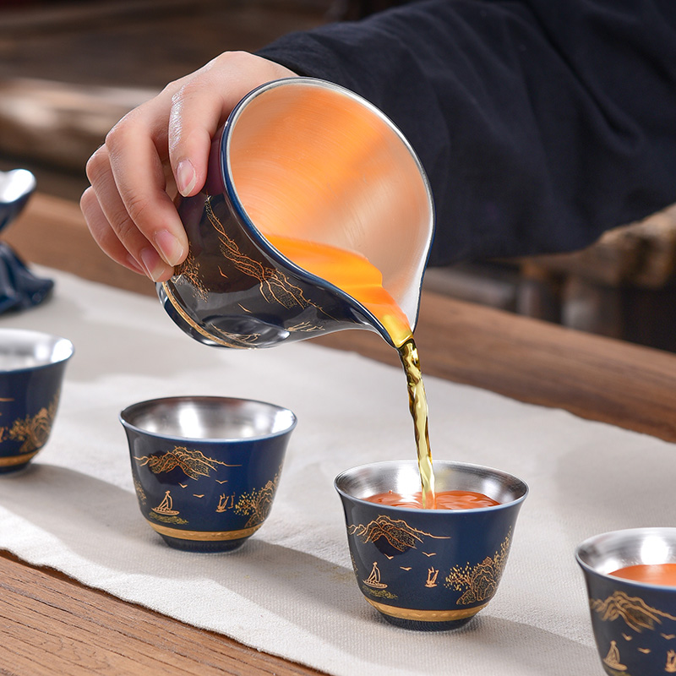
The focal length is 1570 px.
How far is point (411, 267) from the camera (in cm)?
57.9
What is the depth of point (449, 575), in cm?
50.6
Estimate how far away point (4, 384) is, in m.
0.613
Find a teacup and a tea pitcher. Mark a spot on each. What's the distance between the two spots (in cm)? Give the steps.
Teacup: at (429, 542), depth: about 50.4 cm
Tea pitcher: at (302, 202), depth: about 58.5 cm
Gap across the image: about 12.3 cm
Depth gap = 58.5 - 50.4 = 8.1 cm
Straight-line distance = sqrt(gap across the image^2 + depth gap^2) = sqrt(12.3^2 + 8.1^2) = 14.7 cm
